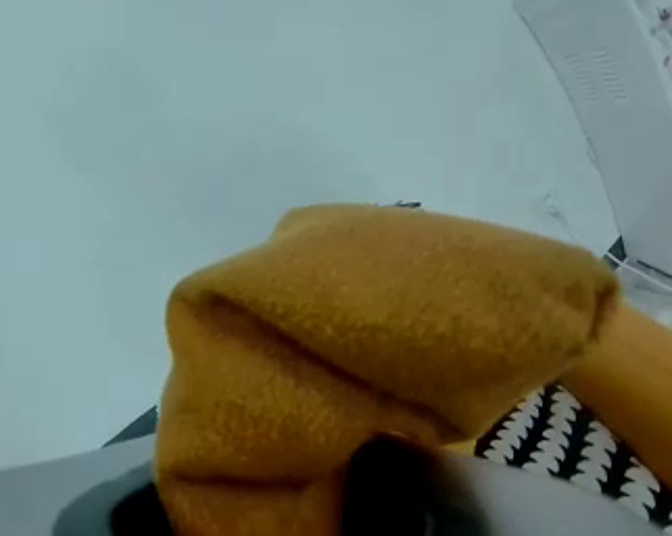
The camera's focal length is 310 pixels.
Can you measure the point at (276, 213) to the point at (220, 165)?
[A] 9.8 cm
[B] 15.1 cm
[B]
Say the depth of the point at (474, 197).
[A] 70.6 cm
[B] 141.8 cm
[A]
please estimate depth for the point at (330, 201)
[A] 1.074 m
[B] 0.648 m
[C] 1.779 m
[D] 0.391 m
[B]
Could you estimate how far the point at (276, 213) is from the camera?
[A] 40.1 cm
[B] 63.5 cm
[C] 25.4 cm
[B]
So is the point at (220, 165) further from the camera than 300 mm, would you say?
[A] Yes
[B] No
[A]
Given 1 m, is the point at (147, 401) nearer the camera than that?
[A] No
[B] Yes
[B]
